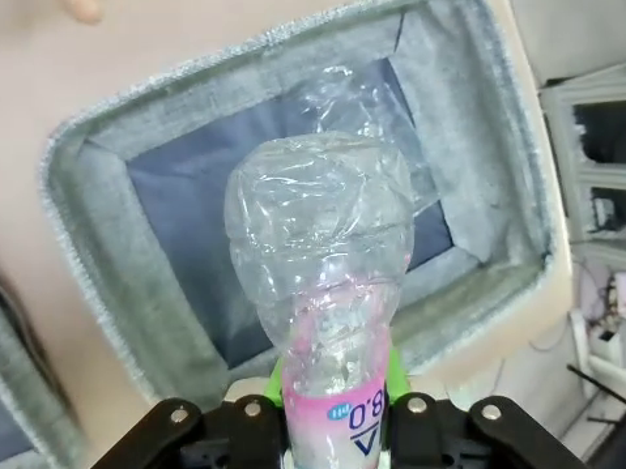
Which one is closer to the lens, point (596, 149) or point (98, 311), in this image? Closer: point (98, 311)
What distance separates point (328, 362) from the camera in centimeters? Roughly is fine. Approximately 10cm.
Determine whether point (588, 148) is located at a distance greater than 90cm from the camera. Yes
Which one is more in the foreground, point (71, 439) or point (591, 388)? That would be point (71, 439).
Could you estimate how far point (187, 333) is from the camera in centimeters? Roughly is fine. 31cm.
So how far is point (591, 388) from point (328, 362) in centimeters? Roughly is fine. About 218cm apart.
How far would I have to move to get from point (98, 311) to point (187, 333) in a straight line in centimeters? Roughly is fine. Roughly 10cm in a straight line.
